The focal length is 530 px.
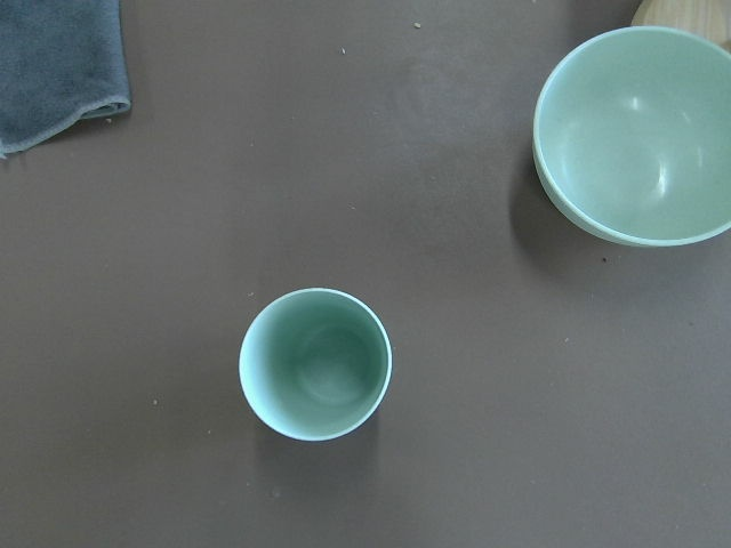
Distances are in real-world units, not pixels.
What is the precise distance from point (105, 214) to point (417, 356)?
24.3 cm

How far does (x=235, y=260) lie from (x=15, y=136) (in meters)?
0.194

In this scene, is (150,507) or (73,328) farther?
(73,328)

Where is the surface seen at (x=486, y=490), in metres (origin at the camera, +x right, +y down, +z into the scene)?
(0.074, 0.135, 0.327)

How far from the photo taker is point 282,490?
0.336 m

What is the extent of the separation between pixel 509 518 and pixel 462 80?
294 mm

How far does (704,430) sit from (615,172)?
6.72 inches

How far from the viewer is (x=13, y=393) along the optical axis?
360 millimetres

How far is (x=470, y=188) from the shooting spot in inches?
14.26

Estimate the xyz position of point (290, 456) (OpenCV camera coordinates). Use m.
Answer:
(-0.049, 0.118, 0.340)

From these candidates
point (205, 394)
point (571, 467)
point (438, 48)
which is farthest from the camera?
point (438, 48)

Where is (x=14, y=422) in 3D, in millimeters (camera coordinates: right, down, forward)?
(-239, 102, 357)

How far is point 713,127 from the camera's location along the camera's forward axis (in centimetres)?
32.3

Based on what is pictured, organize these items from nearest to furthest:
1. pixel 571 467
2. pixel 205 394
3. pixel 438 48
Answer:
pixel 571 467 < pixel 205 394 < pixel 438 48

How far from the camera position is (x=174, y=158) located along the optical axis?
1.255 feet

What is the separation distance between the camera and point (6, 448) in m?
0.354

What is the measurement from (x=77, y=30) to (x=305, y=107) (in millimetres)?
185

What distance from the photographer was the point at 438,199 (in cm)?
36.3

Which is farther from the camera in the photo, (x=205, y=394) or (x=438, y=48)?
(x=438, y=48)

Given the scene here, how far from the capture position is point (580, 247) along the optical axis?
35.0 cm

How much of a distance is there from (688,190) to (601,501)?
0.200m

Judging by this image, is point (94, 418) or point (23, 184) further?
point (23, 184)

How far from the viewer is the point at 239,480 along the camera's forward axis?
0.339 metres
